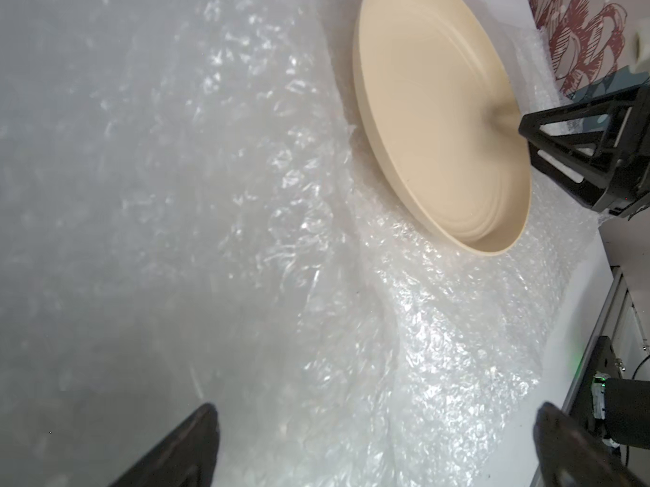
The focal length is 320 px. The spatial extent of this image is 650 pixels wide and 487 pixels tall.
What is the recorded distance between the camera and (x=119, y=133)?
0.422 feet

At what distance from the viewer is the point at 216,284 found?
137mm

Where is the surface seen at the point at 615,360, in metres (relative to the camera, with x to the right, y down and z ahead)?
(0.384, 0.146, 0.369)

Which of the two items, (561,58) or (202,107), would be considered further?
(561,58)

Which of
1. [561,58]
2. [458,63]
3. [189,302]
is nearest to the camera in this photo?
[189,302]

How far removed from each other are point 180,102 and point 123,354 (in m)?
0.092

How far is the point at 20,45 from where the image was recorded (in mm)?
119

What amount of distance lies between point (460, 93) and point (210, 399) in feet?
0.907

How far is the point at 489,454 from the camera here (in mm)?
213

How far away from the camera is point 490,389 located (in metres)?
0.226

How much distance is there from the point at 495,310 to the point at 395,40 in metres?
0.211

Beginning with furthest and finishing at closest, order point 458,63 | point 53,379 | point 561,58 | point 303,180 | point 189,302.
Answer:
point 561,58
point 458,63
point 303,180
point 189,302
point 53,379

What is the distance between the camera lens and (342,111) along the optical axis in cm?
18.7

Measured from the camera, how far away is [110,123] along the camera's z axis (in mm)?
128

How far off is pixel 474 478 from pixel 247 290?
19.3 cm

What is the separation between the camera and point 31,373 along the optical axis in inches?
4.23

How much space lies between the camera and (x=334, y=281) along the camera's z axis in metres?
0.166

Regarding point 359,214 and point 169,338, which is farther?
point 359,214

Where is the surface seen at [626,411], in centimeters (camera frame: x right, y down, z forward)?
(30.9, 16.3, 28.5)

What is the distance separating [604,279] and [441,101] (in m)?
0.421

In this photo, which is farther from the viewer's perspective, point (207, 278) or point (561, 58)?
point (561, 58)

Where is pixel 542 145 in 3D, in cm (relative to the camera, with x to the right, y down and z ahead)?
(17.3, -7.4, 22.8)

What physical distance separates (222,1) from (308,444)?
19.7 centimetres
